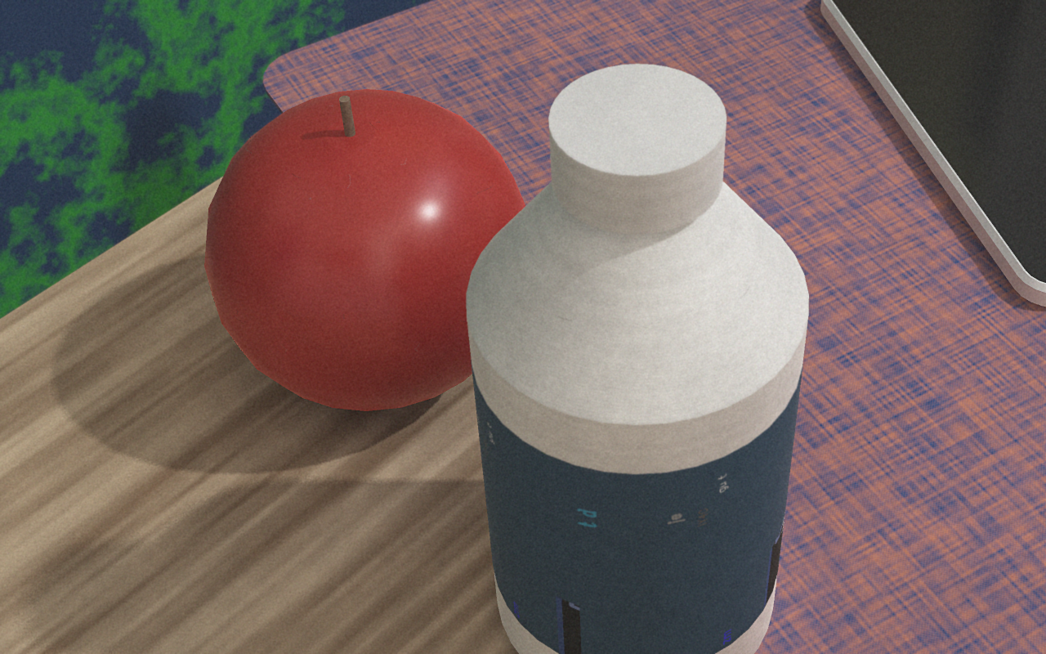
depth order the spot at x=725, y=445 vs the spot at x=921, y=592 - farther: The spot at x=921, y=592
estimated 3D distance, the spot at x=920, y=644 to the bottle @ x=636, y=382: 12.1cm
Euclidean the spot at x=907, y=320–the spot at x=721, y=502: 14.5cm
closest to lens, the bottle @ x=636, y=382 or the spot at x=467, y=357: The bottle @ x=636, y=382
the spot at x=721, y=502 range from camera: 29.2cm
